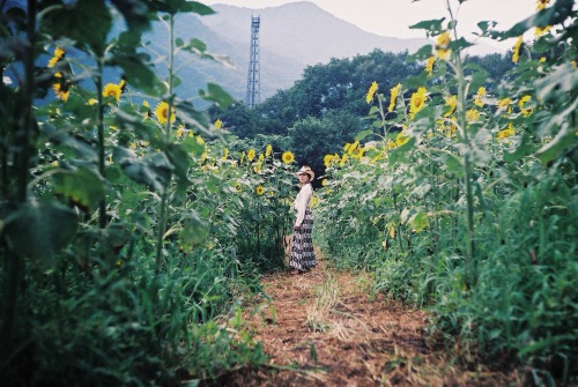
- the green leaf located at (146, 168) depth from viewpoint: 2.7 meters.
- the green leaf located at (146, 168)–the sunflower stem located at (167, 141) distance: 0.4 meters.
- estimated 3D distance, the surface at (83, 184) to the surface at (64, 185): 0.1 meters.
